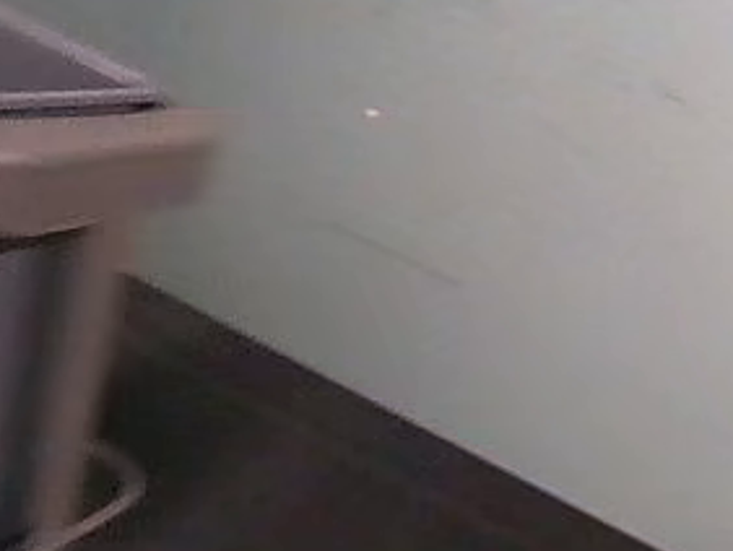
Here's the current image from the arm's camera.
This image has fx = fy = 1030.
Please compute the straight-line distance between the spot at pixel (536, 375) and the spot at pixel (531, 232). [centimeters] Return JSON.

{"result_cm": 10.5}

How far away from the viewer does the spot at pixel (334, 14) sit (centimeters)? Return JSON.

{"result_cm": 74.2}

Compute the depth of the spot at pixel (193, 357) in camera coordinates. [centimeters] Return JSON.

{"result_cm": 44.7}

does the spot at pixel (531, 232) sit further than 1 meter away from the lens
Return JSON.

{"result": false}

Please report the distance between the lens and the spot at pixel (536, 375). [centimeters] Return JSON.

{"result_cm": 73.4}

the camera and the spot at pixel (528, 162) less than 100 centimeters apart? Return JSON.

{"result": true}

